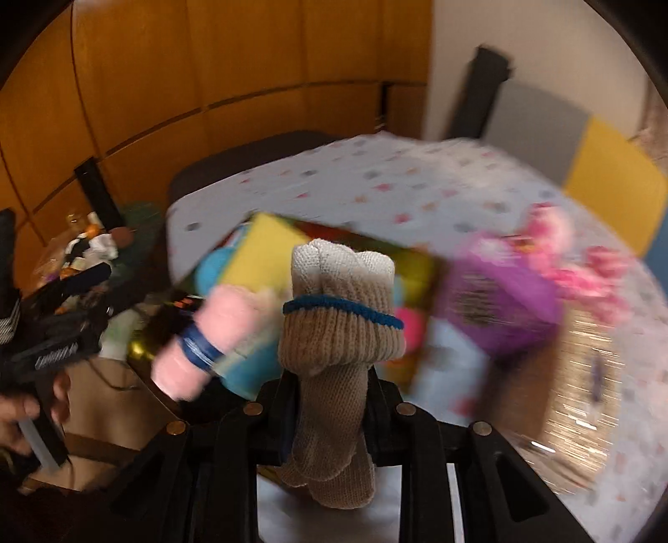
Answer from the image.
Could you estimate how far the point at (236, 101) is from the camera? 66.4 cm
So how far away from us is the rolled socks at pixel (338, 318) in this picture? 8.7 cm
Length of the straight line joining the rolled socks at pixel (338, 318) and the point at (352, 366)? 1.8 cm
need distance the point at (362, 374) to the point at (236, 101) 95.5 cm
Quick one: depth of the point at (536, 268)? 20.1 cm
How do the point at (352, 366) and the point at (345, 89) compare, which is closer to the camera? The point at (352, 366)
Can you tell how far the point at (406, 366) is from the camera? 25.4 cm
